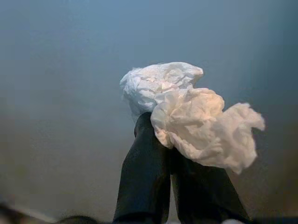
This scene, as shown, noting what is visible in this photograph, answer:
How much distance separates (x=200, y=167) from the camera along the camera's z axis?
62 millimetres

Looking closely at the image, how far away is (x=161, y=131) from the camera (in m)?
0.070

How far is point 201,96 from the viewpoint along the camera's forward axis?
0.070 meters

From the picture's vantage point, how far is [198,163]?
0.063 meters

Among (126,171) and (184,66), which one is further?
(184,66)

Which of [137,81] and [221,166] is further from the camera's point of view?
[137,81]

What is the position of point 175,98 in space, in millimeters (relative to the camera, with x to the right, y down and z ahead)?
(10, -4, 74)

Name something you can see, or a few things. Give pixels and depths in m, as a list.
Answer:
- crumpled white tissue wad (188, 114): 0.065 m

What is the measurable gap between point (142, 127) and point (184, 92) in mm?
22

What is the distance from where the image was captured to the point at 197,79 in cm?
9.7

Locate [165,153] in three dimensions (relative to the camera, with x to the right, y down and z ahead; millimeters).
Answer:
(5, 15, 66)

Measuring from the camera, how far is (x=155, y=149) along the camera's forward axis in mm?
64

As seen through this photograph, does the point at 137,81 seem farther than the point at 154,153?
Yes

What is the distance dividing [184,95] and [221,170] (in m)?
0.030

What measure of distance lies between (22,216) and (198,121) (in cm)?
104.3

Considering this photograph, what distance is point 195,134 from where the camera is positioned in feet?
0.208

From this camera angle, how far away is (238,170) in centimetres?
6.0
